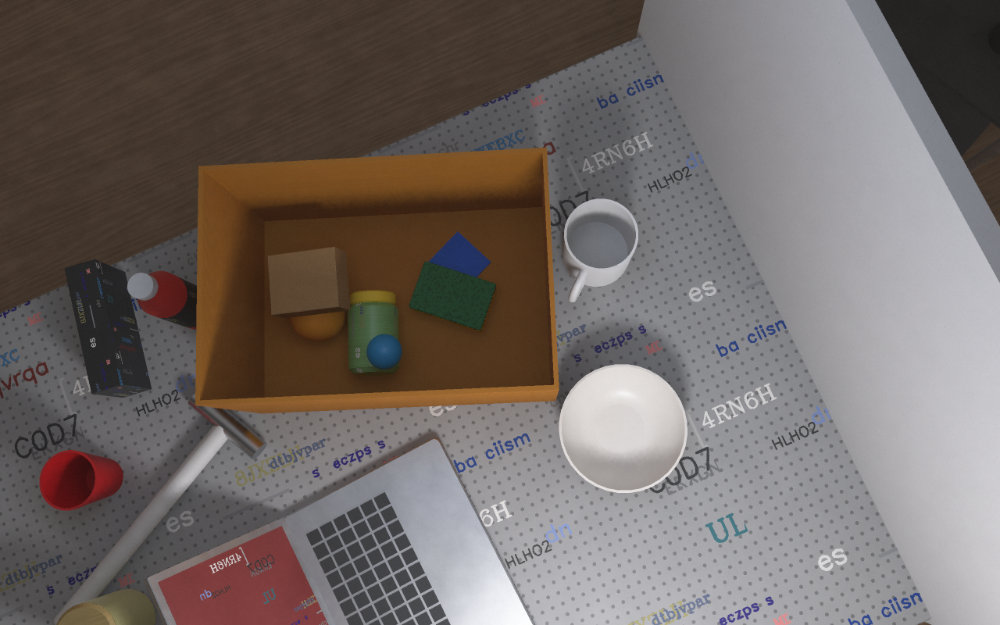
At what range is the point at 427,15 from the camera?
1.909m

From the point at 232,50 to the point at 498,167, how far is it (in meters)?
1.168

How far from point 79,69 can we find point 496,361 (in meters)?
1.353

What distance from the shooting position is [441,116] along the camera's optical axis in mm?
1872

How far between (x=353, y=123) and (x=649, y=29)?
2.922 feet

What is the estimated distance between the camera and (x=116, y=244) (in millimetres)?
1861

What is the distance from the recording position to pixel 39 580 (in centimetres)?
111.6

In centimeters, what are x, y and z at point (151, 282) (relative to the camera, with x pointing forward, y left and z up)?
(99.8, 39.5, 3.4)

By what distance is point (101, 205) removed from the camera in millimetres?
1876

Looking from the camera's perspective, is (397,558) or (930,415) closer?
(930,415)

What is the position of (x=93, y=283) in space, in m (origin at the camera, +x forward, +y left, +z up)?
(1.087, 0.503, 0.036)

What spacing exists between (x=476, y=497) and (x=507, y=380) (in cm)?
15.1

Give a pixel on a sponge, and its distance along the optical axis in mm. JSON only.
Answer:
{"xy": [453, 297], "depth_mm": 1112}

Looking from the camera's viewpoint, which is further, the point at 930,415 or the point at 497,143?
the point at 497,143

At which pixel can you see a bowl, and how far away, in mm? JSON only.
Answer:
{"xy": [623, 428], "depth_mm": 1108}

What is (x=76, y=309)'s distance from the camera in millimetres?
1083

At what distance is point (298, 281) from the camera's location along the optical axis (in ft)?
3.424

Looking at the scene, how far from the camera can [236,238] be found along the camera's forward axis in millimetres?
1056
